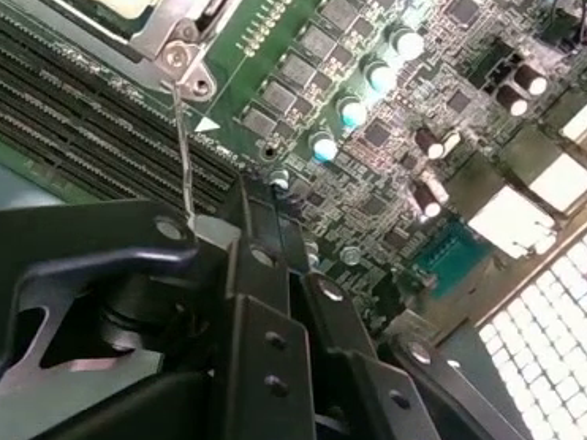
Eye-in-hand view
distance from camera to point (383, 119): 0.22 m.
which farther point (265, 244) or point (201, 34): Point (201, 34).
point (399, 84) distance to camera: 0.21 m.
